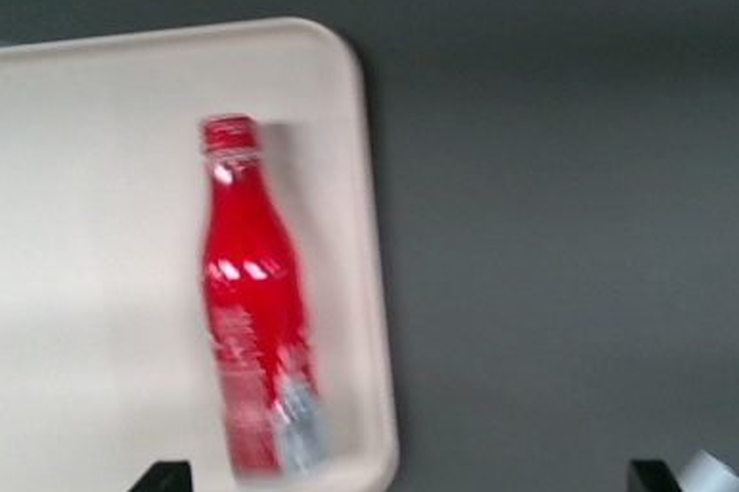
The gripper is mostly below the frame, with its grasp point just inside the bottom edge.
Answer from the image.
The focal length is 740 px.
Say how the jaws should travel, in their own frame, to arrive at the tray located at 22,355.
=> left 23.8 cm; down 5.8 cm; forward 26.1 cm
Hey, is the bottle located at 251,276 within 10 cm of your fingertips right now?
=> no
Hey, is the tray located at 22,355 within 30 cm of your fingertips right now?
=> no
